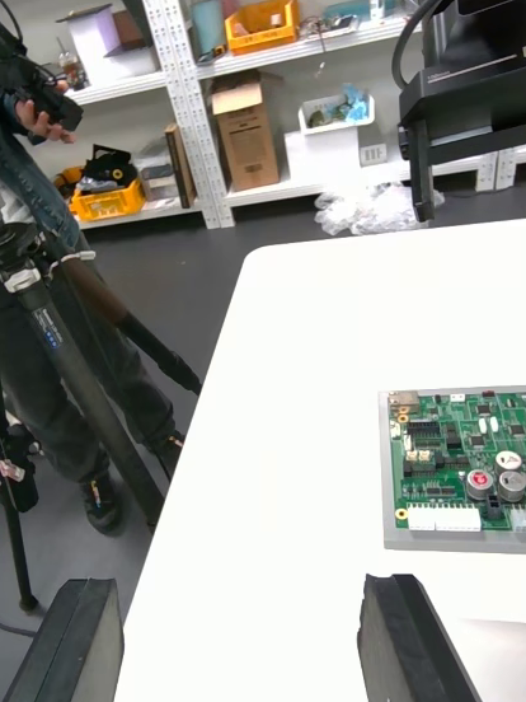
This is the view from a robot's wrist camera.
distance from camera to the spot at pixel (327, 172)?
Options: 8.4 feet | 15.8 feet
8.4 feet
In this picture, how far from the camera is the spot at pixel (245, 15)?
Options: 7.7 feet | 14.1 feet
7.7 feet
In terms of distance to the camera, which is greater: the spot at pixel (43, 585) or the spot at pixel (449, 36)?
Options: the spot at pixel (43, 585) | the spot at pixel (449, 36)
the spot at pixel (43, 585)
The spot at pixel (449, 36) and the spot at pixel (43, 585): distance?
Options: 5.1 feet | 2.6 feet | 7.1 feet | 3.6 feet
5.1 feet
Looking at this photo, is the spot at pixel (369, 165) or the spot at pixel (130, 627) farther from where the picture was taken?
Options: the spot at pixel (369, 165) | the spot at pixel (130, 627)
the spot at pixel (369, 165)
